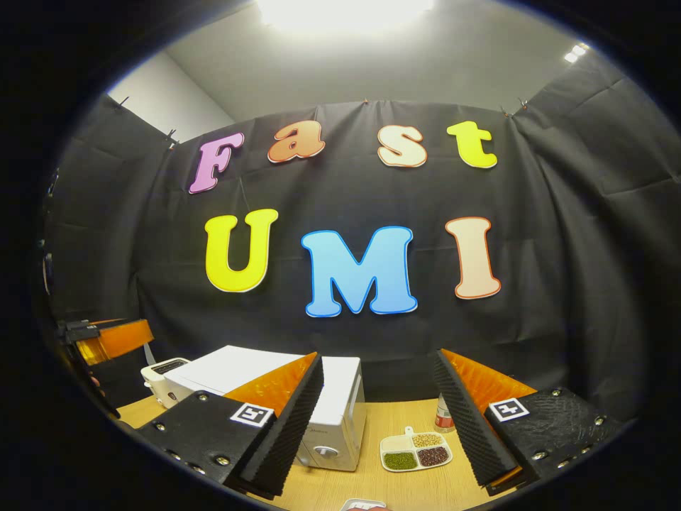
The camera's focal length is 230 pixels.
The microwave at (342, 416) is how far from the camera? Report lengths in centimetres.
27.2
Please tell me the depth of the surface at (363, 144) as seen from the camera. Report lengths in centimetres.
73.8
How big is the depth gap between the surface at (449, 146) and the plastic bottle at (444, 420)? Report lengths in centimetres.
34.0
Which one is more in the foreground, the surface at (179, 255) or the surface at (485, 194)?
surface at (485, 194)
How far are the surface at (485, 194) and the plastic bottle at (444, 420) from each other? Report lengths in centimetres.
81.0
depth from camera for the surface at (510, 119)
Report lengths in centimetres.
62.6
